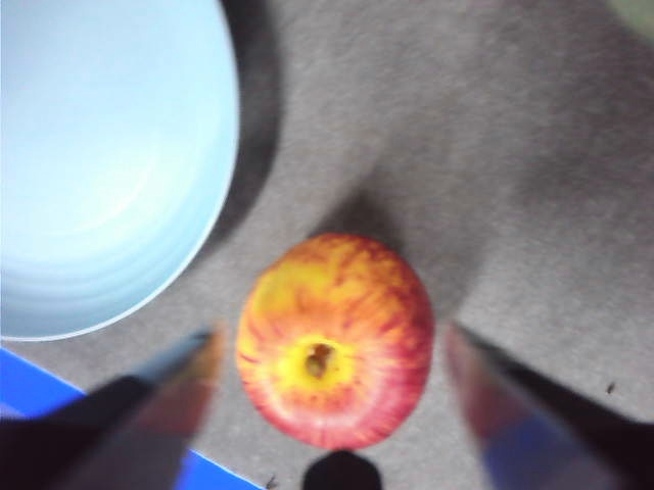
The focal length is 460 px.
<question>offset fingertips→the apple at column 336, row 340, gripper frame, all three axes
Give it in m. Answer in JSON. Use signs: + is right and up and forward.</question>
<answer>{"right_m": 0.001, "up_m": -0.003, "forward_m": 0.000}</answer>
